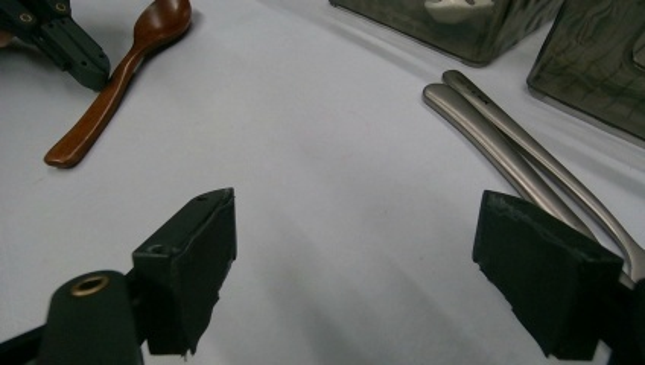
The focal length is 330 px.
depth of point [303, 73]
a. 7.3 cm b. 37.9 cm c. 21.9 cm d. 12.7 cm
c

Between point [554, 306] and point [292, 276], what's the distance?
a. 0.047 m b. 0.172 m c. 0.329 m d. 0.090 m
d

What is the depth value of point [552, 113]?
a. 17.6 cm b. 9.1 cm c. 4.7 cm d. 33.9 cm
a

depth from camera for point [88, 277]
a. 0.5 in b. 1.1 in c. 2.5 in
c

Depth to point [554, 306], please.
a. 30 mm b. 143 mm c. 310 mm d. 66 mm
d

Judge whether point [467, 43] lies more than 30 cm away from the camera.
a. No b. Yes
a

